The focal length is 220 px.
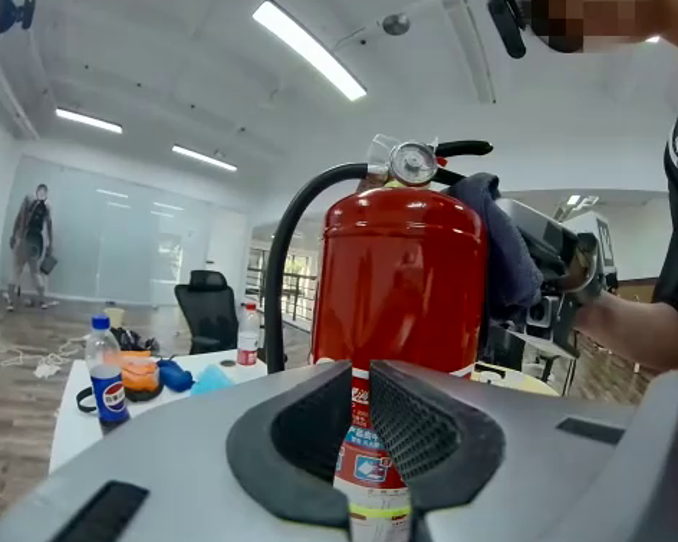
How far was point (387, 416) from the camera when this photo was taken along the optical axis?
96 mm

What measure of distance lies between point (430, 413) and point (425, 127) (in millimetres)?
3505

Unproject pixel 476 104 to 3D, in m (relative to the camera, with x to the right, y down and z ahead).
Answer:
(1.805, -2.233, 2.096)

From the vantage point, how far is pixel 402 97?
8.217ft

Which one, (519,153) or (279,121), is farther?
(279,121)

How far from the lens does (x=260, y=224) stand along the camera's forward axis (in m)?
5.327

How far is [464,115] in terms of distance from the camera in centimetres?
222.2

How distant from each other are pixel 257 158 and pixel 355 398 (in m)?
5.991

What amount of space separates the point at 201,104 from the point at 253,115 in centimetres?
100.4

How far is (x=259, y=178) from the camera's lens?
541.1cm

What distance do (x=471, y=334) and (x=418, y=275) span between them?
0.181 ft

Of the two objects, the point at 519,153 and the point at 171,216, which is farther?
the point at 171,216

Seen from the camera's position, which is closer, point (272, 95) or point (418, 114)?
point (272, 95)

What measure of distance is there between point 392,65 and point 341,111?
1236 mm

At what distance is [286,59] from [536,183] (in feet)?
11.594

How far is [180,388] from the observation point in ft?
1.574

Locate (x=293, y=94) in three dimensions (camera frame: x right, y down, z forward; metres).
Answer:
(-0.770, -2.756, 2.793)

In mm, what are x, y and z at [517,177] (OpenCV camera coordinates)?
(2065, -1071, 1904)

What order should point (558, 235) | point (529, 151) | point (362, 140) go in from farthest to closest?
point (362, 140), point (529, 151), point (558, 235)

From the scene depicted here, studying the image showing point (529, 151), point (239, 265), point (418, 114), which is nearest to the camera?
point (529, 151)

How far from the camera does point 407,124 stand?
2762 mm

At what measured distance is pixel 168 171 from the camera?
12.789 feet

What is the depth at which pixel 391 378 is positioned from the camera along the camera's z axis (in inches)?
3.67
